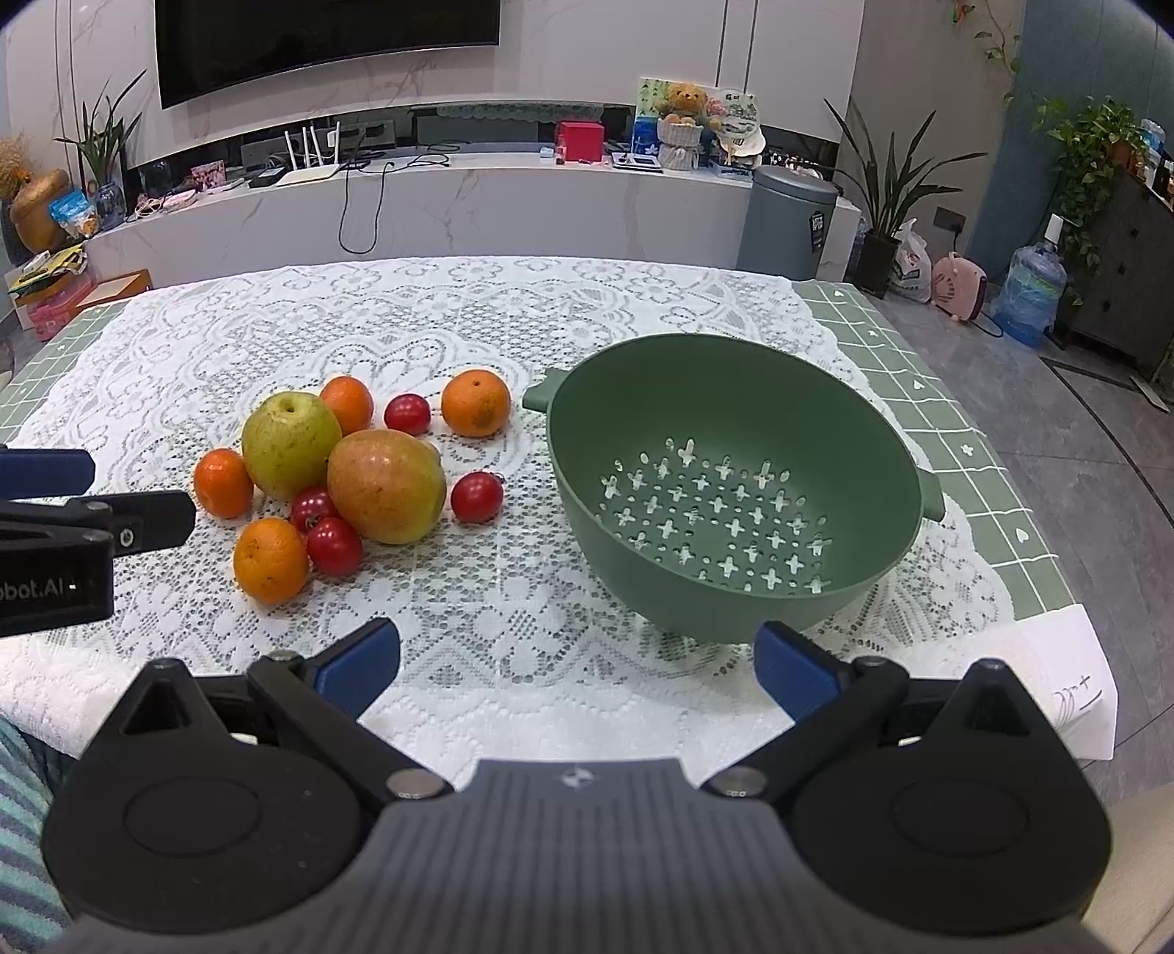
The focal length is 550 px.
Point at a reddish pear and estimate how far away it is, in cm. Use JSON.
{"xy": [387, 484], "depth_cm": 26.7}
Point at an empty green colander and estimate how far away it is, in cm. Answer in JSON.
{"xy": [734, 484], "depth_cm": 35.5}
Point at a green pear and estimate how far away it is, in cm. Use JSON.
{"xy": [291, 443], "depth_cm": 27.9}
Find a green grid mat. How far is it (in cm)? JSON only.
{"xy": [954, 411], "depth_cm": 44.9}
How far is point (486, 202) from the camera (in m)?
1.454
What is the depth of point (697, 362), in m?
0.334
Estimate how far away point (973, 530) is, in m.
0.341
